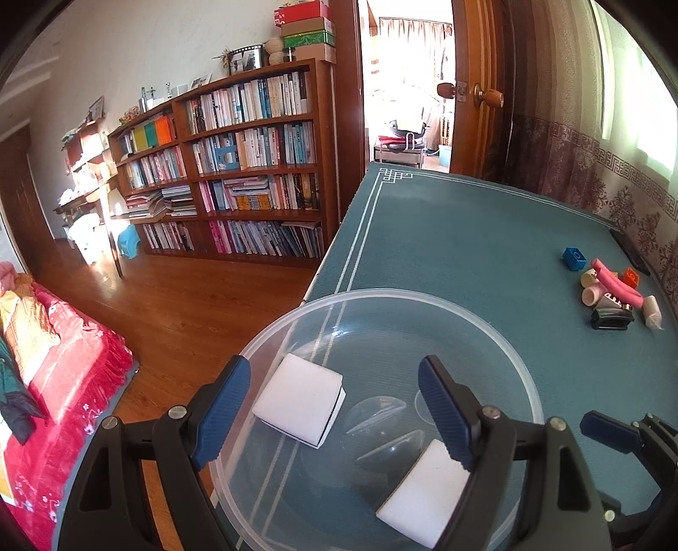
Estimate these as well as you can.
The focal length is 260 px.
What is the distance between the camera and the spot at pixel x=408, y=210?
Around 389mm
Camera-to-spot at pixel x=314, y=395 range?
Around 158mm
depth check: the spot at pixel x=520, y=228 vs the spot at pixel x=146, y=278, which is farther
The spot at pixel x=146, y=278
